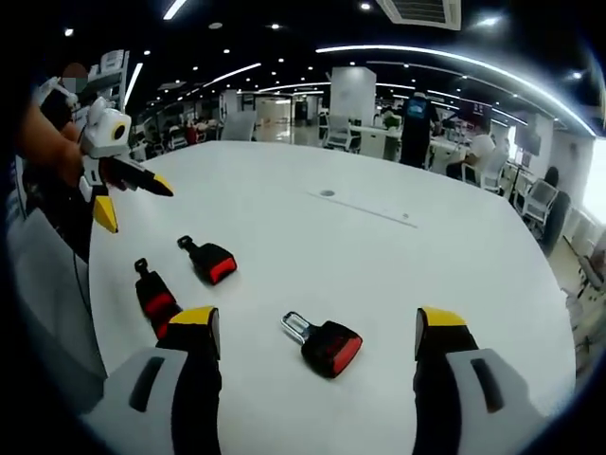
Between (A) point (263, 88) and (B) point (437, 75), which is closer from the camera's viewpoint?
(B) point (437, 75)

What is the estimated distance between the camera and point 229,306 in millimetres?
230

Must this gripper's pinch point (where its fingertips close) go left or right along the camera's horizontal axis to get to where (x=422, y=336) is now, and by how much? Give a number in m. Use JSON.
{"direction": "right", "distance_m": 0.051}

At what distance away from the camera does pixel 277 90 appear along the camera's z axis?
18.268 ft

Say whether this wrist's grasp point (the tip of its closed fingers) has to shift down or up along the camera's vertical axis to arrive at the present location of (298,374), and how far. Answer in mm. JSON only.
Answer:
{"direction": "down", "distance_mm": 90}

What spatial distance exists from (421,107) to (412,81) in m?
3.824

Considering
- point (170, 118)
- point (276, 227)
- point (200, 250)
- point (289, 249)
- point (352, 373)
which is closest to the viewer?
point (352, 373)

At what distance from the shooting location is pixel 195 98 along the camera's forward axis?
4694mm

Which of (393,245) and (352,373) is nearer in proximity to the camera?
(352,373)

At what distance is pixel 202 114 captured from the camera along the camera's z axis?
5.012 metres

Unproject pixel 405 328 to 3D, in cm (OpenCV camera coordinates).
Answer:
(12.0, 13.0, 20.5)

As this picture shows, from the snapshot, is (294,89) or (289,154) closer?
(289,154)

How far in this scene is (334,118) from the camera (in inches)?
111.69

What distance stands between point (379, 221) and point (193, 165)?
0.921m

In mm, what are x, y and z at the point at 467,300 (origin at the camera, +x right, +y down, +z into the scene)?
(251, 122, 228)

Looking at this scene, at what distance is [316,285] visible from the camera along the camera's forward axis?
0.893 feet

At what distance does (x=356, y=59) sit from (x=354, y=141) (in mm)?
3294

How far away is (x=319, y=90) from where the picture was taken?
526.5 cm

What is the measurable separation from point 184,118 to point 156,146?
1.868 meters

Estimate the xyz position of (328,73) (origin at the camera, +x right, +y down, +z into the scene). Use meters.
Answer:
(0.559, -4.548, 4.792)

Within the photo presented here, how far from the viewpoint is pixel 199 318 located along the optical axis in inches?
3.23

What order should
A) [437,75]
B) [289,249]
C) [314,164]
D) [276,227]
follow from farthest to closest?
[437,75], [314,164], [276,227], [289,249]

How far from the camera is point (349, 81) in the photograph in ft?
13.687

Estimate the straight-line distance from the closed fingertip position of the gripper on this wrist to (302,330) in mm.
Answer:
88

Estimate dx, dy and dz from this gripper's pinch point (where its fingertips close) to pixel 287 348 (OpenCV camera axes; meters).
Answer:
(-0.028, 0.073, 0.062)

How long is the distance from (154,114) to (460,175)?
7372 millimetres

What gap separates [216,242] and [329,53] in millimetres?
5796
